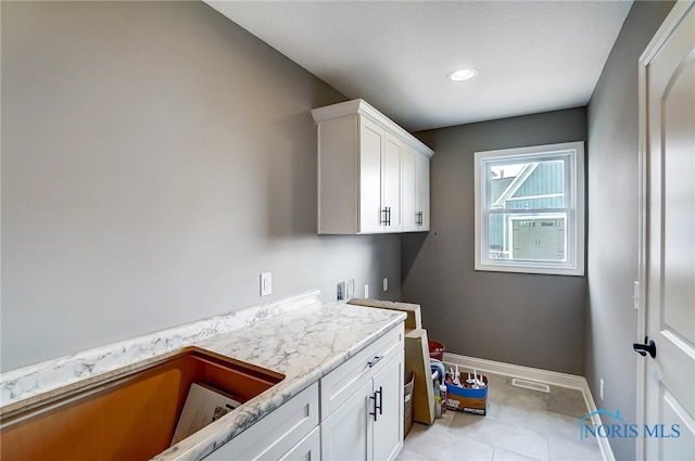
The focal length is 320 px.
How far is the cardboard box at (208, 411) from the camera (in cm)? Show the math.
Opposite edges: (169, 445), (240, 402)
True span ≈ 31.6 cm
Span in the image = √((240 - 169)² + (445 - 402)²) = 83 px
Distance = focal length × true span / span in the image = 320 × 31.6 / 83 = 121.8 cm
